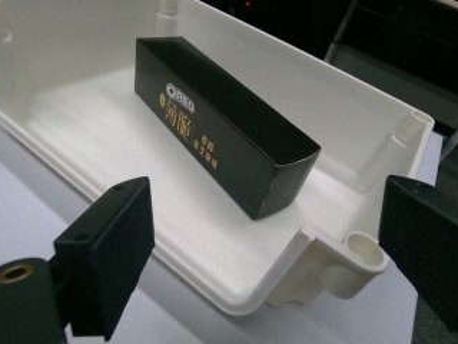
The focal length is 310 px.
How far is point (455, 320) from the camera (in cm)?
6.9
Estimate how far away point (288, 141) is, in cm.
21.4
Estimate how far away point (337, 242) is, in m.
0.125
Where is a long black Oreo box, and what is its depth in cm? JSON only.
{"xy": [256, 154], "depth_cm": 20.2}
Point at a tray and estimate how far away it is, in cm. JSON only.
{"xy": [56, 45], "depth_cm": 26.2}
